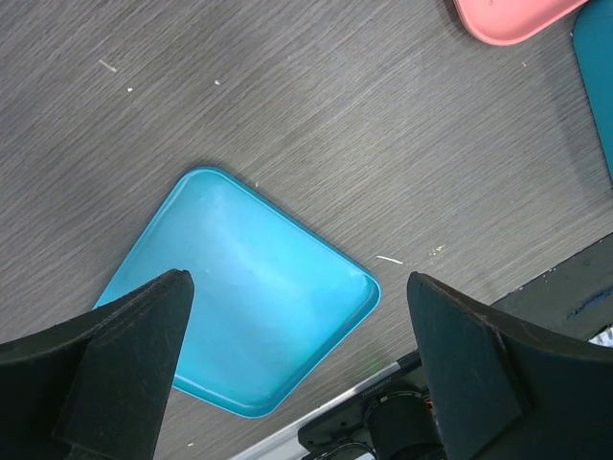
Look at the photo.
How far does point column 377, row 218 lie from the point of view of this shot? 11.6 inches
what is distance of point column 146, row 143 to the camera 10.0 inches
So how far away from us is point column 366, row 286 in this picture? 12.5 inches
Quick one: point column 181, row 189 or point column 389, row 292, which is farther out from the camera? Point column 389, row 292
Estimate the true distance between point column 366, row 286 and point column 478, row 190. 4.6 inches
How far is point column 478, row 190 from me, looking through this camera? 11.5 inches
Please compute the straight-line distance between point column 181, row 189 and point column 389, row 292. 7.4 inches
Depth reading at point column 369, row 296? 12.7 inches
